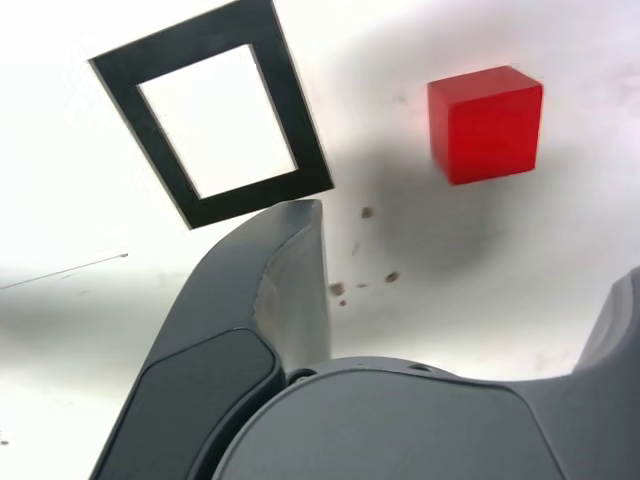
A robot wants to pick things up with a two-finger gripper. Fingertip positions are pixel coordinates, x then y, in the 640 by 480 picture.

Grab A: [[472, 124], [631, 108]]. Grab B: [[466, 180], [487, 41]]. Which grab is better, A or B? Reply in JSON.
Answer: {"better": "B", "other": "finger_hits_object"}

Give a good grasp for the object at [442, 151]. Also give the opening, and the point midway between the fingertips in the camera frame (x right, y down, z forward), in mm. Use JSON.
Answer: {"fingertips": [[388, 133], [562, 93]], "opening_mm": 85, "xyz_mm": [78, -64, 195]}

